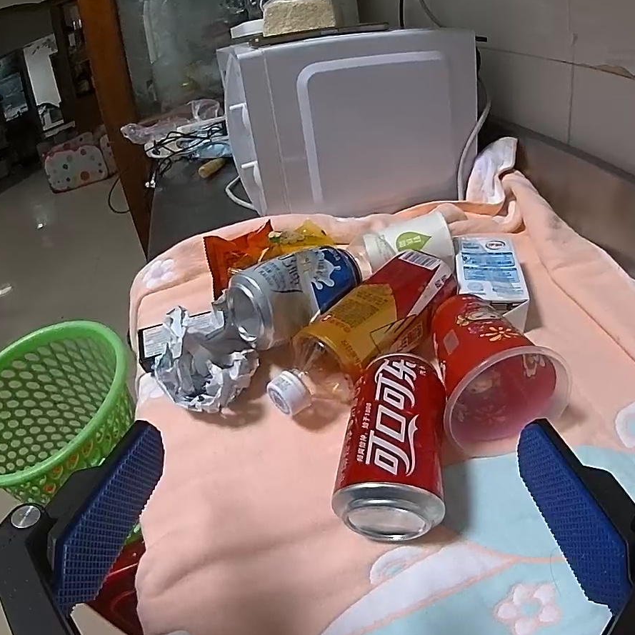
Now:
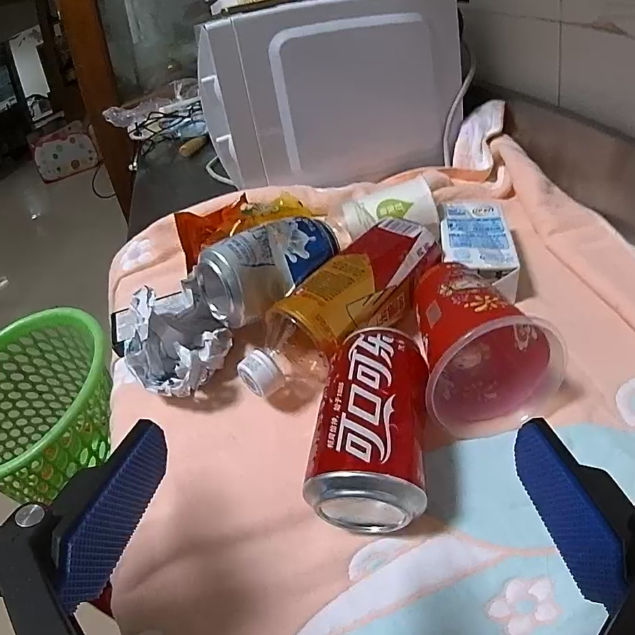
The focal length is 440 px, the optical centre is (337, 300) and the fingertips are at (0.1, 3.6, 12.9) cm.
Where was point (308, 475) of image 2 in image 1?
[338, 486]
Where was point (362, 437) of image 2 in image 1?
[389, 452]
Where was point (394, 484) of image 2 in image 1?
[417, 495]
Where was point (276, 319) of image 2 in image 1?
[303, 343]
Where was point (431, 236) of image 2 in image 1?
[447, 269]
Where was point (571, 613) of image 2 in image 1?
[573, 616]
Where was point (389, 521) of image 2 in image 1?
[410, 528]
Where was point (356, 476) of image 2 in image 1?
[384, 487]
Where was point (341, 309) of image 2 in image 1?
[365, 335]
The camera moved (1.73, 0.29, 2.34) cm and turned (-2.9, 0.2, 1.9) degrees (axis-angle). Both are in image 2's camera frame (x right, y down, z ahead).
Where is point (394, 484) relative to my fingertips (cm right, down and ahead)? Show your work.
Match in image 1: (417, 495)
Lens distortion: too large to triangulate
Depth ≈ 19.2 cm
Right of the camera ≈ 2.7 cm
Down from the camera ≈ 8.6 cm
Offset = (right, down, depth) - fingertips = (2.7, 8.6, 19.2) - (0.1, 3.6, 12.9) = (2.6, 5.0, 6.3) cm
Would closing now pinch that exact spot? no
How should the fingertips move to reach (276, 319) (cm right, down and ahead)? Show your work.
Match in image 1: (303, 343)
Lens distortion: small
Corrected for the turn = (303, 343) rotated by (2.9, -0.2, -1.9) degrees = (303, 322)
Shift in x = 303 - 276 = 27 px
Pixels from centre = 303 - 337 = -34 px
Depth = (focal length × move right - pixels from centre × move ahead) / shift = (440 × 1.73 - (-34) × 2.34) / 27 = (761.2 - (-79.56)) / 27 = 840.76 / 27 = 31.1 cm
Right of the camera = (x - centre x) × depth / focal length = (276 - 337) × 31.1 / 440 = -4.3 cm
Down from the camera = (y - centre y) × depth / focal length = (319 - 300) × 31.1 / 440 = 1.3 cm
Offset = (right, down, depth) - fingertips = (-4.3, 1.3, 31.1) - (0.1, 3.6, 12.9) = (-4.4, -2.3, 18.2) cm
Would closing now pinch that exact spot? no
